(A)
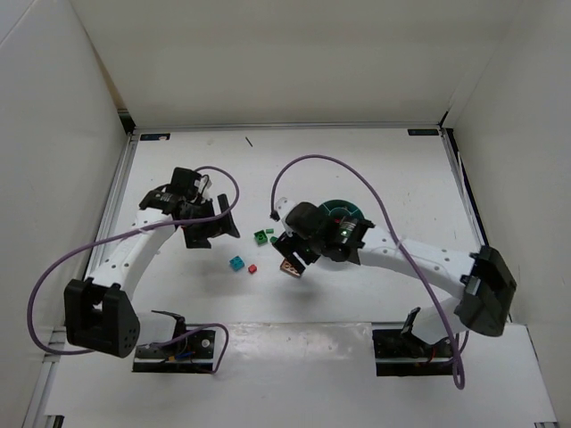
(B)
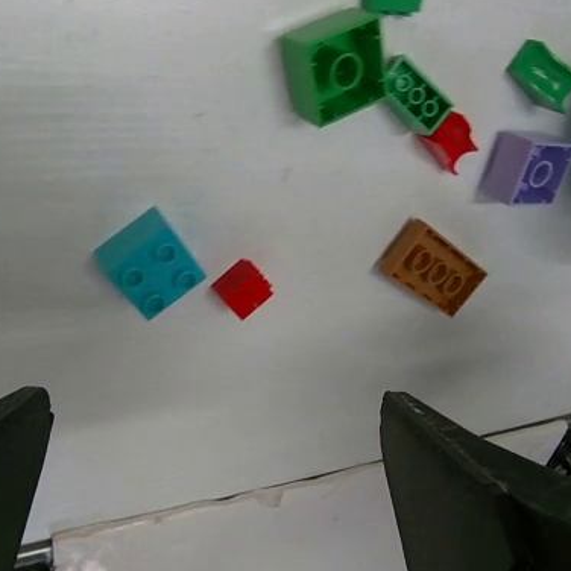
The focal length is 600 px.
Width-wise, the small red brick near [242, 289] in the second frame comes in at 2.2 cm.
